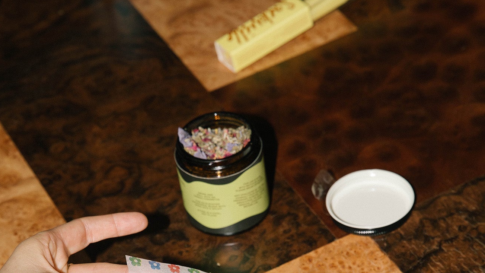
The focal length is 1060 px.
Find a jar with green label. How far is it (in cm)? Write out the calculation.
Pixel: (223, 178)
Edges: (214, 113), (230, 235)
Apparent size = √((230 − 214)² + (235 − 113)²) = 123 px
Real size ≈ 7.9 cm
Distance = focal length × real size ÷ apparent size = 1060 × 7.9 ÷ 123 = 68.1 cm
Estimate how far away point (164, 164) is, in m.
0.765
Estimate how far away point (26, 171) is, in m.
0.784
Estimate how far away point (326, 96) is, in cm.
78.1
